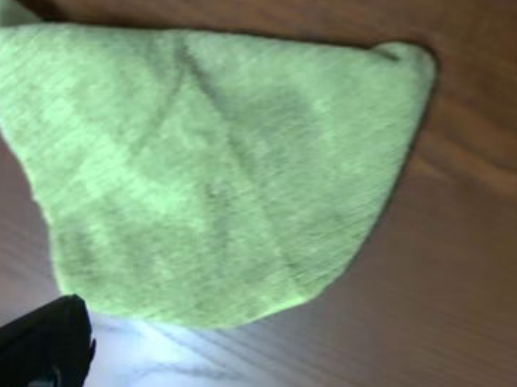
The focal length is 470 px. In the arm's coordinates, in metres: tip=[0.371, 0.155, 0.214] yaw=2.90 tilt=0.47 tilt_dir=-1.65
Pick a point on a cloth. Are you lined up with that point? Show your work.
Cloth: pixel (210, 145)
Going straight down, the gripper lands at: (342, 234)
Offset right in the picture ≈ -0.086 m
Offset up in the picture ≈ 0.057 m
Picture right, in the arm's axes = (cos(yaw), sin(yaw)) = (cos(2.90), sin(2.90)) = (-0.971, 0.239)
Picture up, in the arm's axes = (-sin(yaw), cos(yaw)) = (-0.239, -0.971)
Move = offset right * picture right + offset up * picture up = -0.086 * (-0.971, 0.239) + 0.057 * (-0.239, -0.971) = (0.070, -0.076) m
New position = tip + move = (0.371, 0.155) + (0.070, -0.076) = (0.441, 0.079) m
Distance to move = sqrt(0.070^2 + (-0.076)^2) = 0.103 m
Lined up (within 0.02 m)? 0.103 >= 0.02, so no
